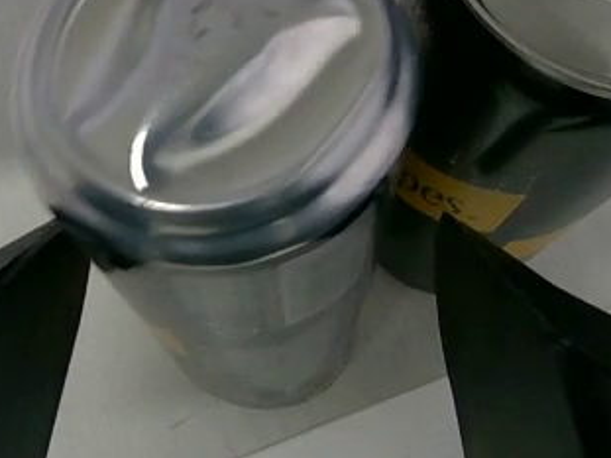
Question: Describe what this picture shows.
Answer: A silver metallic container with a shiny lid sits between two black gripper fingers on a pale surface, next to a dark container with a yellow label.

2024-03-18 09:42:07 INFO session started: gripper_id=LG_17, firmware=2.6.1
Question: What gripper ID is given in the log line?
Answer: The gripper ID is LG_17.

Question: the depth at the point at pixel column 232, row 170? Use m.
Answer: 0.098 metres.

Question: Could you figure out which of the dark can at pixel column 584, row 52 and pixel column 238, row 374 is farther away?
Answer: Pixel column 238, row 374.

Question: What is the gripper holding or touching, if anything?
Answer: Possibly a silver lidded container; contact is unclear.

